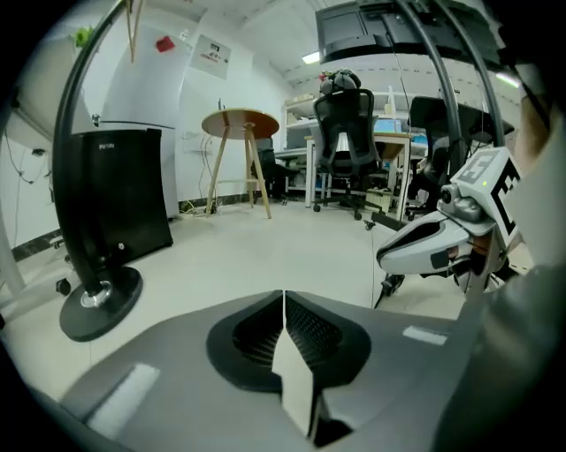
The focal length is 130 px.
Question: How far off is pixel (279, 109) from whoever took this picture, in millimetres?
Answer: 2103 millimetres

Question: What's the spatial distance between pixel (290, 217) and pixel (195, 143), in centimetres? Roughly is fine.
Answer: 115 centimetres

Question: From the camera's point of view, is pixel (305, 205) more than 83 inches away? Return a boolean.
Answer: False

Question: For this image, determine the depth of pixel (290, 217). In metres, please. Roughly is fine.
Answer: 0.98 metres

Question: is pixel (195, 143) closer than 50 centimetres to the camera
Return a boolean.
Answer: False

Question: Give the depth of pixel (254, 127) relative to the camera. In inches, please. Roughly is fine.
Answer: 34 inches

